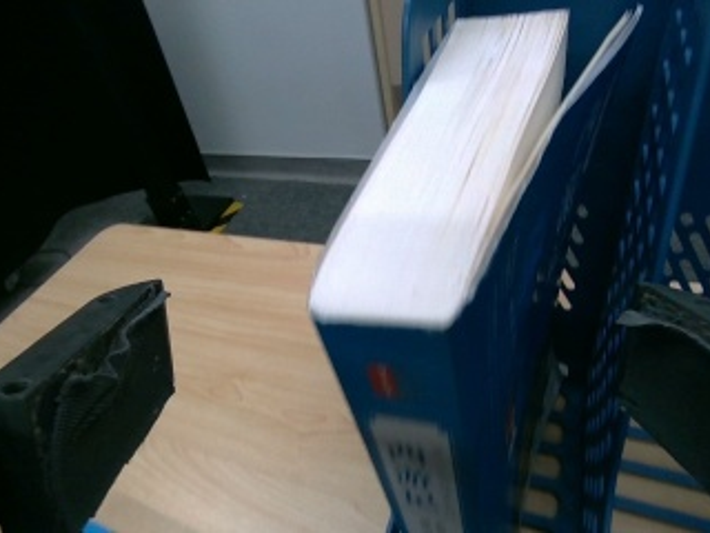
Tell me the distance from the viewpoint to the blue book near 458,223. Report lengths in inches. 4.0 inches.
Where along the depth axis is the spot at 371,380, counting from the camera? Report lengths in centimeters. 10.1 centimeters.
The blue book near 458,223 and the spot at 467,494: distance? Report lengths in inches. 2.9 inches.
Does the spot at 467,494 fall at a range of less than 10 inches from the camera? Yes.
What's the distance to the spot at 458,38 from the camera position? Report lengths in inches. 7.3 inches.
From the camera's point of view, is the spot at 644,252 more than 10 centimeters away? Yes.
